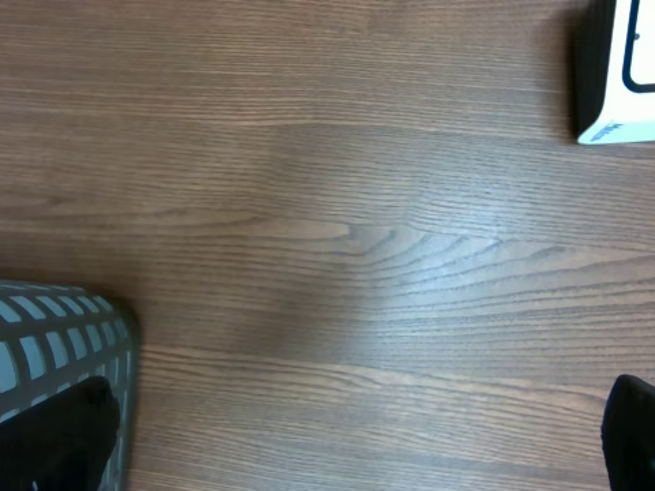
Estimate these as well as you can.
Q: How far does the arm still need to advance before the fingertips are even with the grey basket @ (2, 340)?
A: 9.4 cm
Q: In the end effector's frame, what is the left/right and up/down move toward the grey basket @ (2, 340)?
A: left: 15.4 cm and down: 5.7 cm
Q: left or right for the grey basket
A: left
